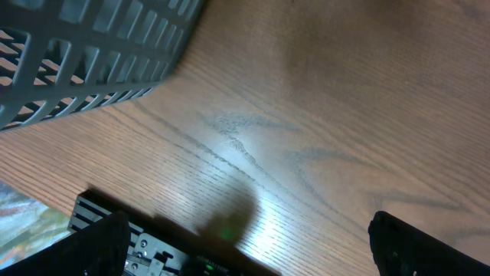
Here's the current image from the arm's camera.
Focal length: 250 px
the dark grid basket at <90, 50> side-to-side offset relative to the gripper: left 3.8 inches
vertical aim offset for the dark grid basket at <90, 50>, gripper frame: up 2.1 inches
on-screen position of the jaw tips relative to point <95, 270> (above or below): above
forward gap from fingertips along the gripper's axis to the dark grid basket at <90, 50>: 3.5 inches
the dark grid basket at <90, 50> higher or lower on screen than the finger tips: higher
